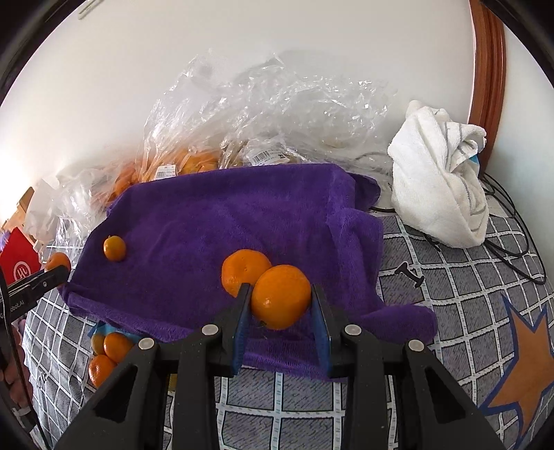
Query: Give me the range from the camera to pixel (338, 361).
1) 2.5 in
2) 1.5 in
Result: 1)
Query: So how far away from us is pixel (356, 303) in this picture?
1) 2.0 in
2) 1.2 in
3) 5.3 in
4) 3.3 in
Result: 3)
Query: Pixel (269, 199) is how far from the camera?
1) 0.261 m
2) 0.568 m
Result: 1)
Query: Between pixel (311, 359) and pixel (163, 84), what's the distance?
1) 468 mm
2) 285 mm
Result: 1)
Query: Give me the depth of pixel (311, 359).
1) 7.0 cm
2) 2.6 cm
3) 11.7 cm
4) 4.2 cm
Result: 3)
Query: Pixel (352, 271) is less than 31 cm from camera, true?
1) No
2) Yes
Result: 2)
